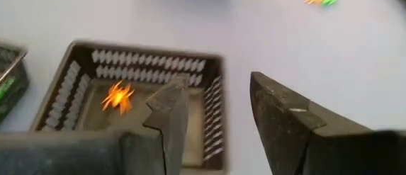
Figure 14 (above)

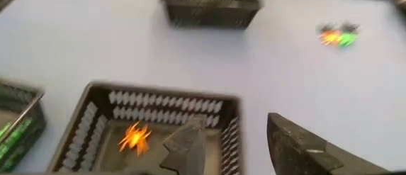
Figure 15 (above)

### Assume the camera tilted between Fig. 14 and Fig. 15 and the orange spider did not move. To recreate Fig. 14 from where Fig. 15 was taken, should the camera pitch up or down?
Down.

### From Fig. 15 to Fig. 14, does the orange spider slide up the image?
Yes.

